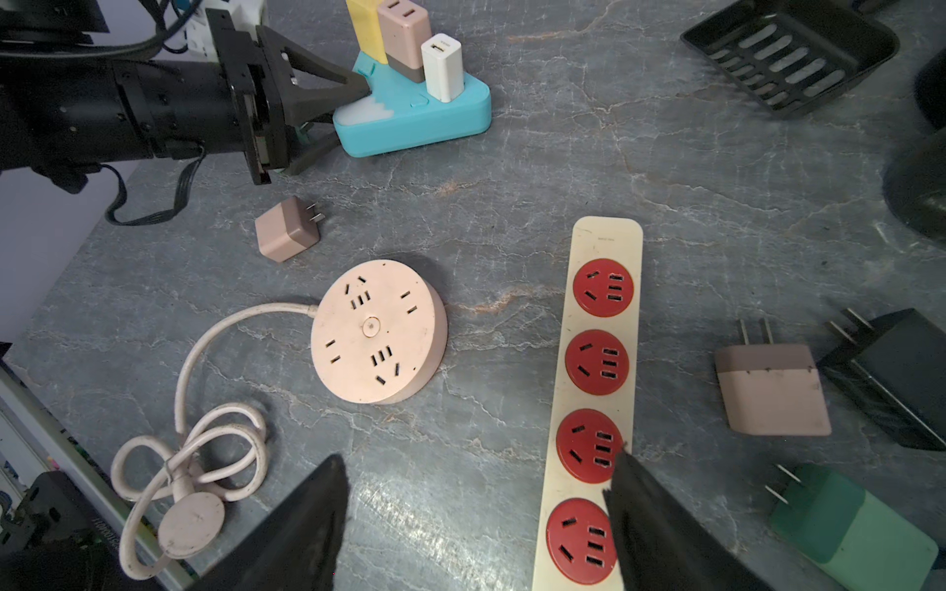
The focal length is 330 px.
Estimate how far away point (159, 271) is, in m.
0.343
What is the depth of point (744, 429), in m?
0.186
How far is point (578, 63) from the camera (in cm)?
31.1
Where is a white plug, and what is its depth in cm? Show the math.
Position in the image: (442, 67)
Endpoints: (424, 70), (462, 65)
Span in the image = √((462 - 424)² + (70 - 65)²) = 38 px
Physical span ≈ 3.0 cm
Distance from the camera = focal length × physical span / span in the image = 330 × 3.0 / 38 = 26.1 cm
